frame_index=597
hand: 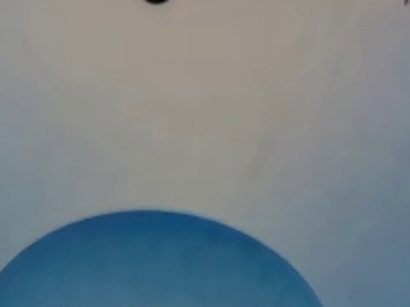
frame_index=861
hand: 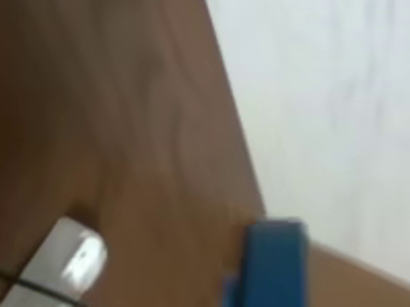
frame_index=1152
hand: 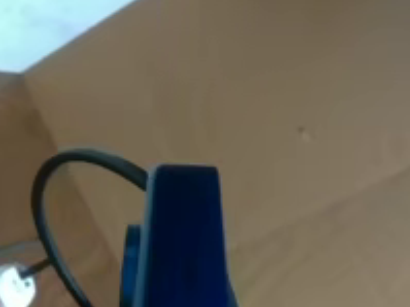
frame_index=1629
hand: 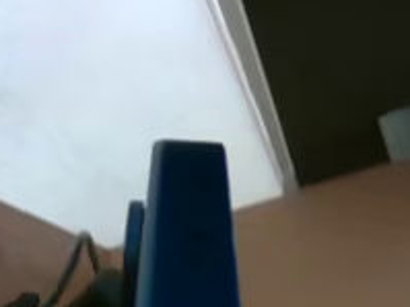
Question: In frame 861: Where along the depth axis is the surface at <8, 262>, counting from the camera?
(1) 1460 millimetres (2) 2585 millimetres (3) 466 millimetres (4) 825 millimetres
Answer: 3

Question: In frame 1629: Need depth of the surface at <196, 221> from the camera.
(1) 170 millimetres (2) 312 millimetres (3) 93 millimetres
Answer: 3

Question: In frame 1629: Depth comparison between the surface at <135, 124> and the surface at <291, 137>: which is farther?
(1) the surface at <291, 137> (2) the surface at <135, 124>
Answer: 1

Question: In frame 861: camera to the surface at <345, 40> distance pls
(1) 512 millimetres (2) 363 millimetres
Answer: 1

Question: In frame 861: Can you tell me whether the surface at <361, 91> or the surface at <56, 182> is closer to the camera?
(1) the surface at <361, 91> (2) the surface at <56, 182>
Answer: 2

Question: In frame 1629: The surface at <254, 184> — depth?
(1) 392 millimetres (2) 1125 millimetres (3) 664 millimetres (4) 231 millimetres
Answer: 2

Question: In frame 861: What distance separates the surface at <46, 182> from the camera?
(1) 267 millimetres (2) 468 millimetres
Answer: 2

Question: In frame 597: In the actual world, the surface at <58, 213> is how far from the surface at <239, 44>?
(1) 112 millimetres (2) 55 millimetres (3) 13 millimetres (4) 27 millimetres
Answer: 4

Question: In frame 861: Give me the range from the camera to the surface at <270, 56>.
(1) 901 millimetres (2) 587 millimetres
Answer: 2

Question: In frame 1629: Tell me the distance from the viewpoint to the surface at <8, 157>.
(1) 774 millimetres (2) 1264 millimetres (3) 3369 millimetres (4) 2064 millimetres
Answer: 1

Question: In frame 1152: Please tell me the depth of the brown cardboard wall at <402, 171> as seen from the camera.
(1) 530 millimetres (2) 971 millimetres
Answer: 2

